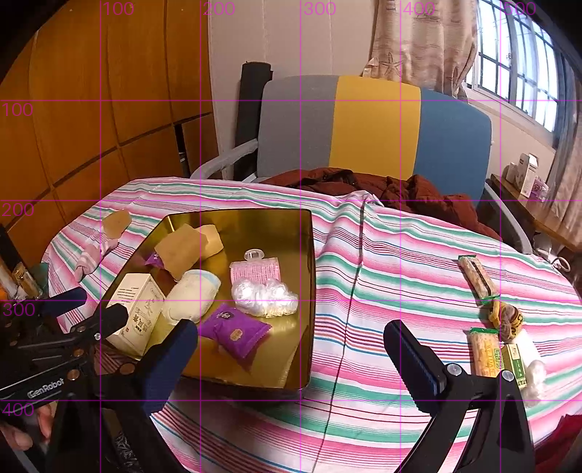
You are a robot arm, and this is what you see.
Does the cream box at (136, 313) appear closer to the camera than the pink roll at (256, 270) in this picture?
yep
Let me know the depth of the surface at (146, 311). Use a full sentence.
The surface at (146, 311) has a depth from the camera of 23.3 centimetres.
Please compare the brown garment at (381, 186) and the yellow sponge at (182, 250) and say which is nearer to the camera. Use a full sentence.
Looking at the brown garment at (381, 186) and the yellow sponge at (182, 250), the camera sits closer to the yellow sponge.
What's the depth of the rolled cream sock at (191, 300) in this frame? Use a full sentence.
The scene depth at the rolled cream sock at (191, 300) is 24.0 centimetres.
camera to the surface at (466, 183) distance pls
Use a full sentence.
As far as I can tell, the surface at (466, 183) is 74.8 centimetres from the camera.
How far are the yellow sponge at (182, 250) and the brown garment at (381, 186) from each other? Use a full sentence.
The direct distance between the yellow sponge at (182, 250) and the brown garment at (381, 186) works out to 70.1 centimetres.
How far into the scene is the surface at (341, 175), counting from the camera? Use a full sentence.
The estimated depth of the surface at (341, 175) from the camera is 70.1 centimetres.
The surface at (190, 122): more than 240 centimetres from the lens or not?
nope
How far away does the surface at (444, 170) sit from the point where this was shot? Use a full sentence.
In this image, the depth of the surface at (444, 170) is roughly 76.1 centimetres.
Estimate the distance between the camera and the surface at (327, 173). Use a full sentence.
In camera coordinates, the surface at (327, 173) has a depth of 70.7 centimetres.
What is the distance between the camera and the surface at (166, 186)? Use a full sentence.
The surface at (166, 186) appears at a camera distance of 61.8 centimetres.
